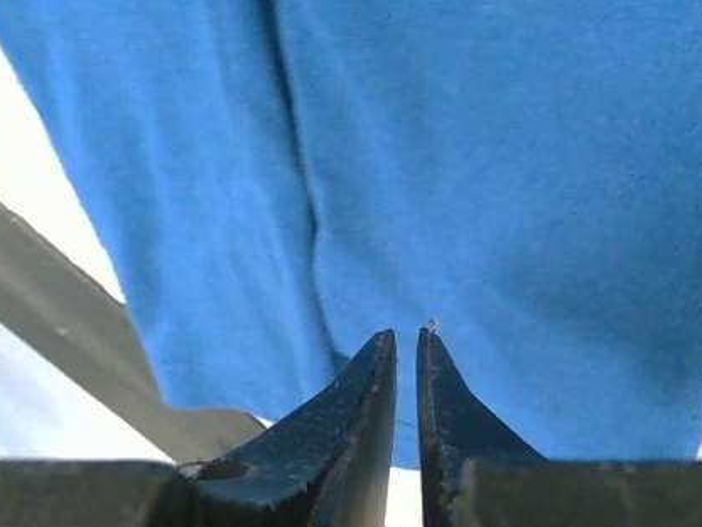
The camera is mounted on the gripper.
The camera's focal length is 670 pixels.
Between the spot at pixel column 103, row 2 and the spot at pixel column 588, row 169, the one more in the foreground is the spot at pixel column 588, row 169.
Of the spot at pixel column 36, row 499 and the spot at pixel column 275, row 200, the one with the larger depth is the spot at pixel column 275, row 200.
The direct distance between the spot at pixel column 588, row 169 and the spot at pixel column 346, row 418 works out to 7.5 cm.
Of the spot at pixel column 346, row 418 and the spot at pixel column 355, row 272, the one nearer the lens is the spot at pixel column 346, row 418.
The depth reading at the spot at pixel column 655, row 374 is 16.3 cm.
